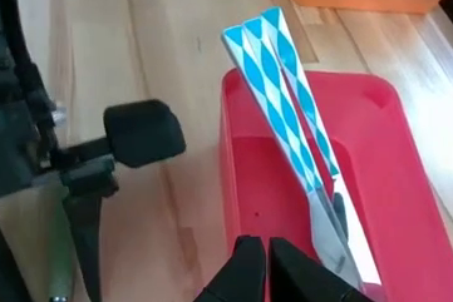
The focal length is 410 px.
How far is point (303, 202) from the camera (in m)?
0.305
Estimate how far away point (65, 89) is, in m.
0.322
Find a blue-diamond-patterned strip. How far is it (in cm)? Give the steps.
Position in the image: (275, 24)
Edges: (268, 10), (331, 174)
Size in the image = sqrt((331 - 268)^2 + (174 - 10)^2) = 176 px
Real size: about 11.6 cm
Depth = focal length * real size / size in the image = 410 * 11.6 / 176 = 27.0 cm
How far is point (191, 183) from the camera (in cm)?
30.1
